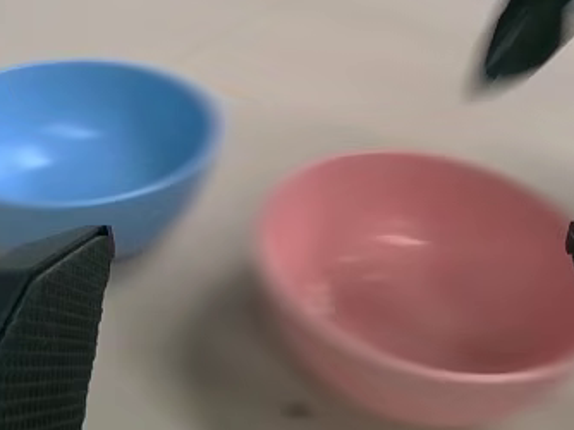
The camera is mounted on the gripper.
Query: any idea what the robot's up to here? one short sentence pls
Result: It seems to be moving over some bowls, maybe to pick one up or put something in it.
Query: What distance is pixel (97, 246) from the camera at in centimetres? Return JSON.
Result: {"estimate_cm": 9.6}
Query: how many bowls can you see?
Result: Two bowls.
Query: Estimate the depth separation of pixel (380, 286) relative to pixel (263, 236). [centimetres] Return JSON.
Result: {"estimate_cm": 4.9}
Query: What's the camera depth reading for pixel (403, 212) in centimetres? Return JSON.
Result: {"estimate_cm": 31.3}
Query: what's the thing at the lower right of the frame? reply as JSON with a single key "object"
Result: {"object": "pink bowl"}
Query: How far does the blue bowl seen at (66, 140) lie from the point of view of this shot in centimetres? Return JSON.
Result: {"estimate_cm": 35.7}
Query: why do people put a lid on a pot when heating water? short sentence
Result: A lid traps heat and steam, so the water boils sooner.
